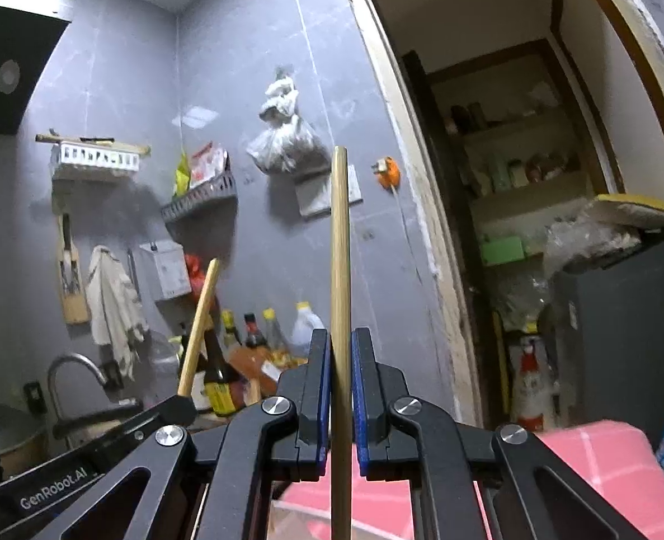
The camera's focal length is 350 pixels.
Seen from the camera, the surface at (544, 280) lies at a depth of 1.65 metres.
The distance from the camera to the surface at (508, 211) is 1.81 metres.
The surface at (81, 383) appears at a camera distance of 0.68 metres.
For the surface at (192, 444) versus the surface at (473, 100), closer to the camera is the surface at (192, 444).
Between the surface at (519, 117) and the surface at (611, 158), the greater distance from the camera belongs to the surface at (519, 117).
